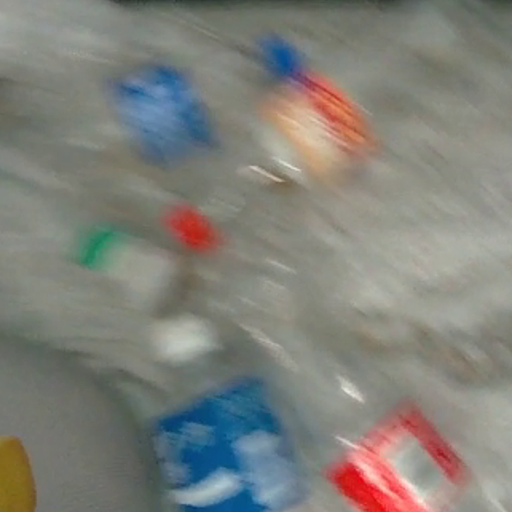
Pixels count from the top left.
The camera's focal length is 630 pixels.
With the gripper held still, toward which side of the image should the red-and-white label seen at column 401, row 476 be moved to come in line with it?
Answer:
left
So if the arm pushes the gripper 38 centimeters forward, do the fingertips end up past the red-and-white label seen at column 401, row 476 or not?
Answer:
yes
